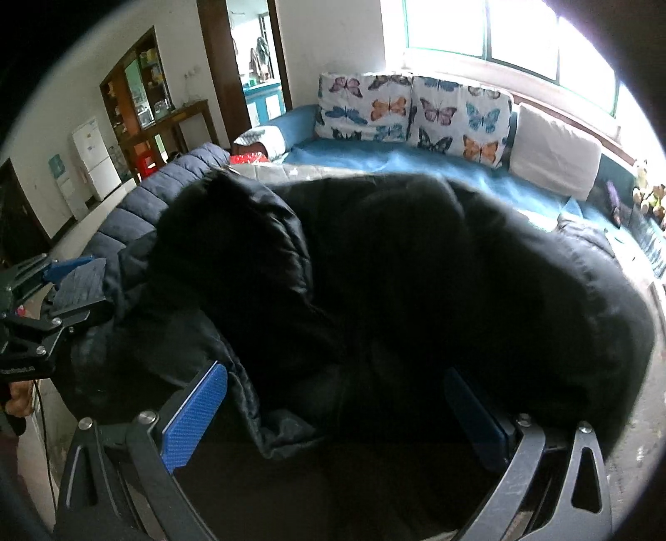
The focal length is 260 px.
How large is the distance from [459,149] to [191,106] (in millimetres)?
2159

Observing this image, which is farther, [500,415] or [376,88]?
[376,88]

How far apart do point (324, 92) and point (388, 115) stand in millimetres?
424

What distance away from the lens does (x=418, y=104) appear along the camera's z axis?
102.2 centimetres

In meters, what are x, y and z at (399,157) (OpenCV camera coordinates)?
(0.306, -0.579, 1.039)

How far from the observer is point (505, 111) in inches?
32.17

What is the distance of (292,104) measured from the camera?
4.765ft

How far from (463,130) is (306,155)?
822 mm

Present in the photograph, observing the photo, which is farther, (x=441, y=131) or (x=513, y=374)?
(x=441, y=131)

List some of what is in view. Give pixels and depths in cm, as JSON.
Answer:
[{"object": "jacket", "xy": [396, 271], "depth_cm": 9.1}]

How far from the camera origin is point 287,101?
145.0cm

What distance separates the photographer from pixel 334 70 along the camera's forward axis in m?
1.175

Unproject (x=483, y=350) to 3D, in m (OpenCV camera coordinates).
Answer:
(0.052, 0.023, 0.075)

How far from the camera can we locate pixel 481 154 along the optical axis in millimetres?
998

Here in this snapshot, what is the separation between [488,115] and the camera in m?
0.876

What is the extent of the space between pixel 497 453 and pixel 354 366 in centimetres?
7.0

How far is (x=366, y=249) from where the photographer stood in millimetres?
96
